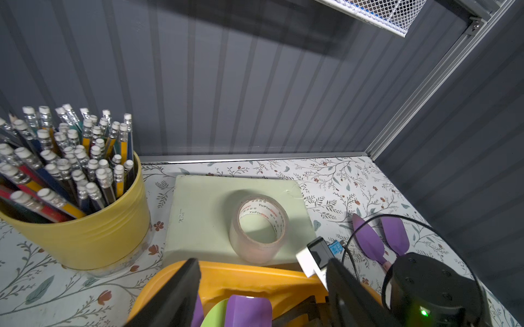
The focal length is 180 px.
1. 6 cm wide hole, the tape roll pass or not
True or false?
False.
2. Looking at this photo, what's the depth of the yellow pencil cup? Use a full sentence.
In this image, the depth of the yellow pencil cup is roughly 19 cm.
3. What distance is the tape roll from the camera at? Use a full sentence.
The distance from the camera to the tape roll is 28 cm.
